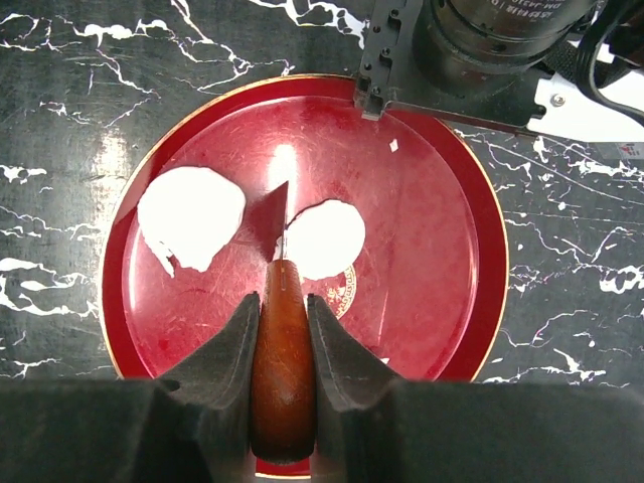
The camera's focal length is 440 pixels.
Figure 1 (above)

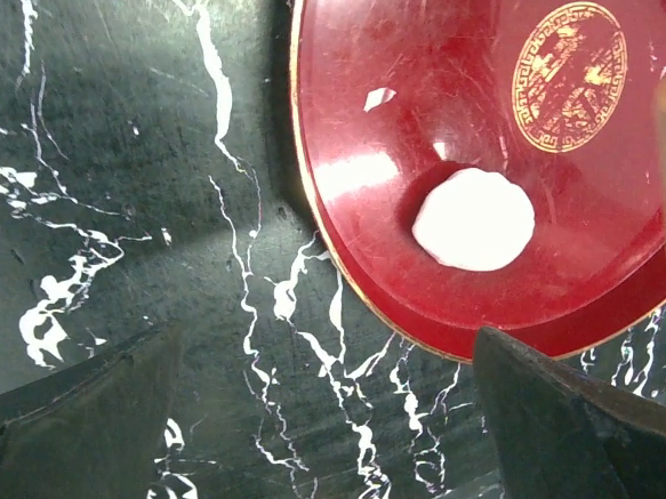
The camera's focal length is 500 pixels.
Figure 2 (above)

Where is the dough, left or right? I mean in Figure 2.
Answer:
right
